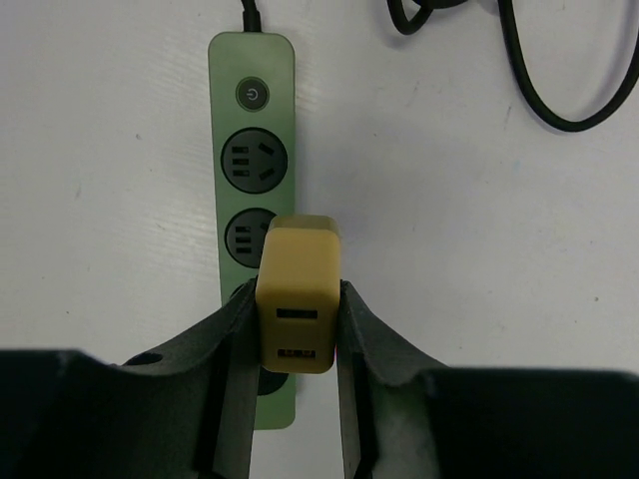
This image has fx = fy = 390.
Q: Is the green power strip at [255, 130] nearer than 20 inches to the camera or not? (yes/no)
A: yes
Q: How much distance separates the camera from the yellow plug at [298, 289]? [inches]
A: about 4.8 inches
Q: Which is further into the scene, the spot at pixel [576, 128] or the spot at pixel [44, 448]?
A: the spot at pixel [576, 128]
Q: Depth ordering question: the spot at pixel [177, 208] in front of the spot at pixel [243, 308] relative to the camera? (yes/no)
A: no
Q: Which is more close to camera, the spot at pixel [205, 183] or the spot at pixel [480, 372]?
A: the spot at pixel [480, 372]
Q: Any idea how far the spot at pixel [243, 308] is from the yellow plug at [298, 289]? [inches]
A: about 0.8 inches
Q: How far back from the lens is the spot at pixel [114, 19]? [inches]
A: about 8.5 inches
